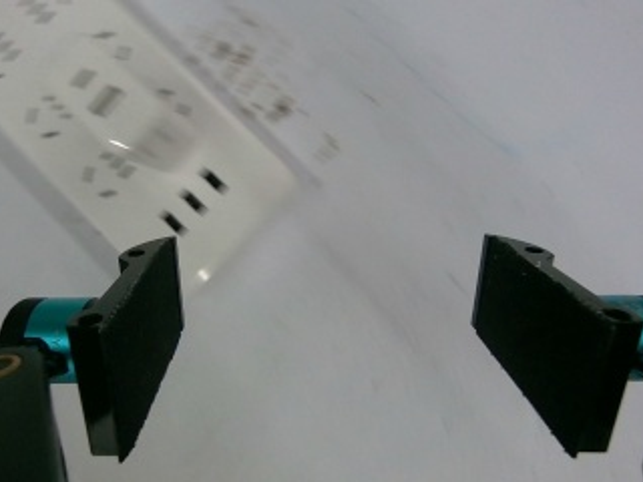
**what depth is the surface at 316,147 at
Tell me briefly.**
Close to 0.230 m.

**How far does the camera sit from the strip at 99,111? Tell me briefly.**
Depth: 0.201 m.

**Say the depth of the surface at 276,446. Tell me briefly.**
Somewhere near 0.229 m.

